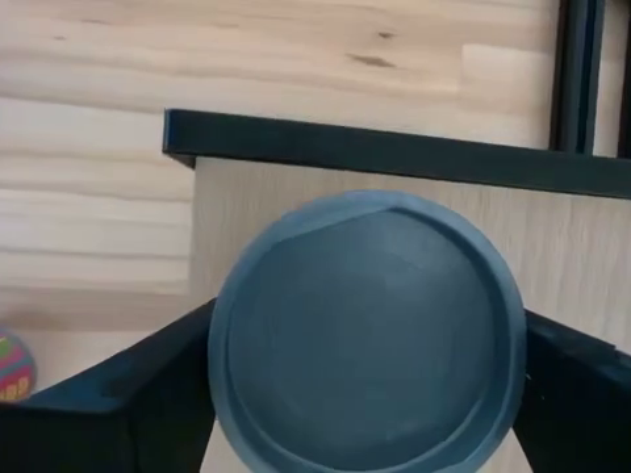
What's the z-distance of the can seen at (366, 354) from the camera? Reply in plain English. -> The distance from the camera to the can seen at (366, 354) is 90 mm.
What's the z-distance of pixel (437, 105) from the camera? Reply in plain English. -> The distance from the camera to pixel (437, 105) is 297 mm.
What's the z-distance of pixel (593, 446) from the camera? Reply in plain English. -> The distance from the camera to pixel (593, 446) is 68 mm.
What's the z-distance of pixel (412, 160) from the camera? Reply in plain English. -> The distance from the camera to pixel (412, 160) is 107 mm.
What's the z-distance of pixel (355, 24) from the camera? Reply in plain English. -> The distance from the camera to pixel (355, 24) is 290 mm.
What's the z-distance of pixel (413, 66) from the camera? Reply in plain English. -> The distance from the camera to pixel (413, 66) is 295 mm.
